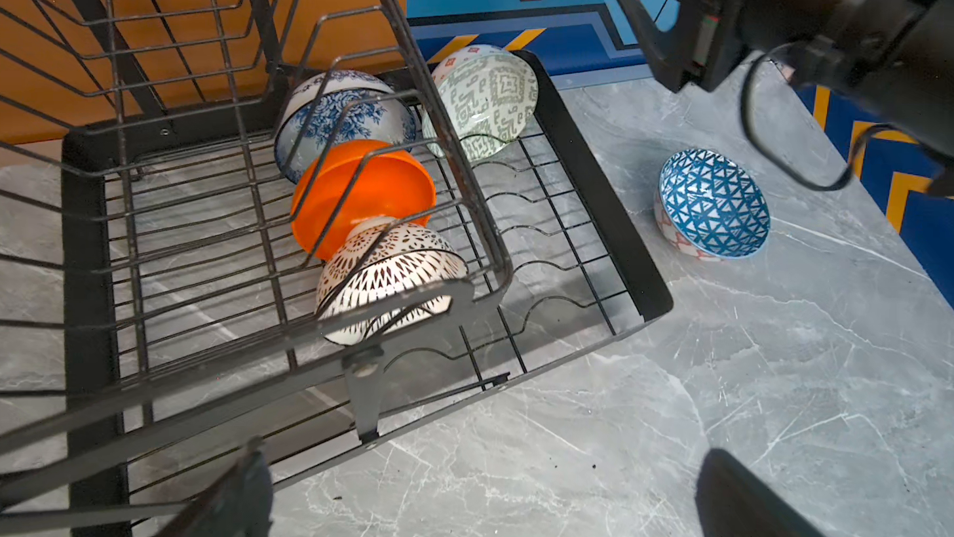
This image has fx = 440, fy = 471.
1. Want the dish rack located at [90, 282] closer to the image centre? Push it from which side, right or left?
left
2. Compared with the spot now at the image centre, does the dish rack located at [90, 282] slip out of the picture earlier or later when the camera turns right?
earlier
